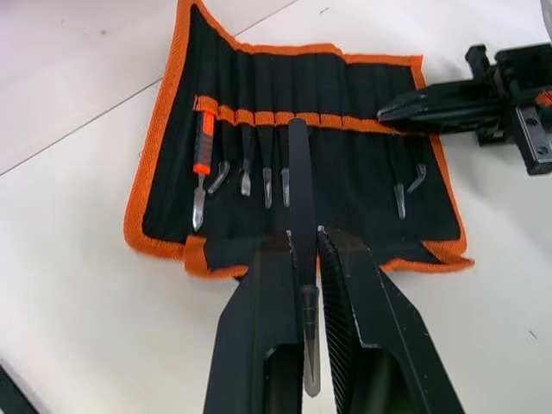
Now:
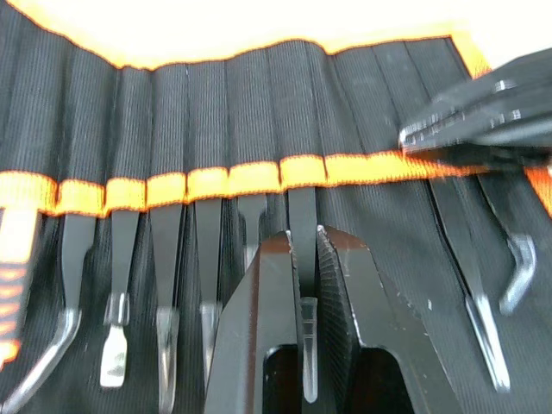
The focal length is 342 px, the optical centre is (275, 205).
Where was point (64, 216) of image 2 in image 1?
[222, 121]
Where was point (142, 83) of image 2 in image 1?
[246, 60]
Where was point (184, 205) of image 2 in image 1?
[273, 127]
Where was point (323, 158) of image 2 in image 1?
[341, 116]
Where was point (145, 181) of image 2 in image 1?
[254, 112]
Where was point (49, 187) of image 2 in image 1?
[217, 106]
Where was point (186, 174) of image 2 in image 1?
[274, 112]
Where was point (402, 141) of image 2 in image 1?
[378, 115]
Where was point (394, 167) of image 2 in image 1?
[373, 126]
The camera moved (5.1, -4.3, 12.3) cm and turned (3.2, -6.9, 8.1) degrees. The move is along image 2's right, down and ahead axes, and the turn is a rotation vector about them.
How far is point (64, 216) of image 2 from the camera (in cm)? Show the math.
In image 1: (222, 121)
Lens distortion: small
With the camera's turn undone = (222, 121) rotated by (-3.2, 6.9, -8.1) degrees = (254, 147)
Parallax in x = 254 − 64 = 190 px
Pixels from centre = 254 − 275 = -21 px
Depth = (focal length × move right − pixels from centre × move ahead) / parallax = (342 × 5.1 − (-21) × 12.3) / 190 = (1744.2 − (-258.3)) / 190 = 2002.5 / 190 = 10.5 cm
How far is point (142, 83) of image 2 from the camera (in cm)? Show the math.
In image 1: (246, 60)
Lens distortion: small
With the camera's turn undone = (246, 60) rotated by (-3.2, 6.9, -8.1) degrees = (269, 85)
Parallax in x = 269 − 142 = 127 px
Pixels from centre = 269 − 275 = -6 px
Depth = (focal length × move right − pixels from centre × move ahead) / parallax = (342 × 5.1 − (-6) × 12.3) / 127 = (1744.2 − (-73.8)) / 127 = 1818 / 127 = 14.3 cm
